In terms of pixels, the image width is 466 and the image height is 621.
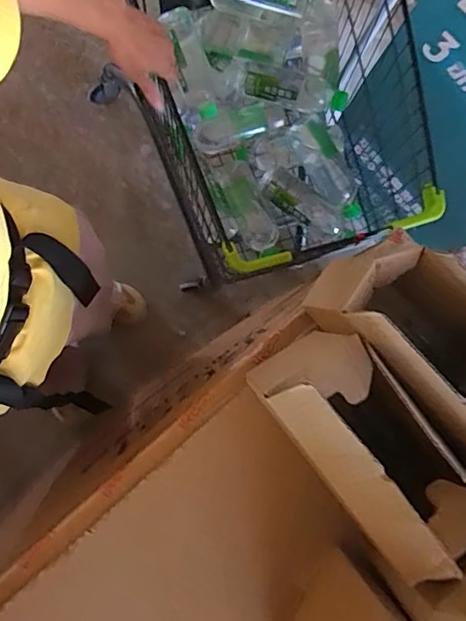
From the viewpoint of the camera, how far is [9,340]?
44.8 centimetres

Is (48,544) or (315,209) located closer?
(48,544)

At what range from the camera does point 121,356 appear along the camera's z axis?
1.259m

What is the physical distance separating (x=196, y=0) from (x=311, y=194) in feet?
1.307

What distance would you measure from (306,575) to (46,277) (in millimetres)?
418

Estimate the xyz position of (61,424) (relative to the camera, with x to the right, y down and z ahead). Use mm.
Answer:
(-406, 265, 1189)

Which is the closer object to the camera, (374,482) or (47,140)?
(374,482)

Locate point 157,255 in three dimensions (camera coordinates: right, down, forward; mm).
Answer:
(-201, -146, 1310)

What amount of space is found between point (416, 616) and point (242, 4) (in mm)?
824

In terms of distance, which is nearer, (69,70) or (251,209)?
(251,209)

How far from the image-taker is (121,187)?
130.1cm

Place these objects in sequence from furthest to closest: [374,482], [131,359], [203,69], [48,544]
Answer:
1. [131,359]
2. [203,69]
3. [48,544]
4. [374,482]

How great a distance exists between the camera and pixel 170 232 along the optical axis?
4.276 ft

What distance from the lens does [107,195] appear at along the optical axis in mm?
1306

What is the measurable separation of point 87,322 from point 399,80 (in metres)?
0.556

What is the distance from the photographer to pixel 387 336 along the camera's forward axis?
16.19 inches

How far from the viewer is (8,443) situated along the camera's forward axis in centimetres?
115.6

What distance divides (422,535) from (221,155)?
2.318ft

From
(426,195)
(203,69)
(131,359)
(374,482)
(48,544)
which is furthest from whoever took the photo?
(131,359)

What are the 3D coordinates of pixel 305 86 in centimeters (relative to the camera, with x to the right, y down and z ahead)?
(11.9, -36.9, 80.9)

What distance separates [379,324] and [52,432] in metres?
0.979

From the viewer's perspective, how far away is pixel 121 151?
1.313 metres

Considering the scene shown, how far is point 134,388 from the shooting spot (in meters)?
1.238
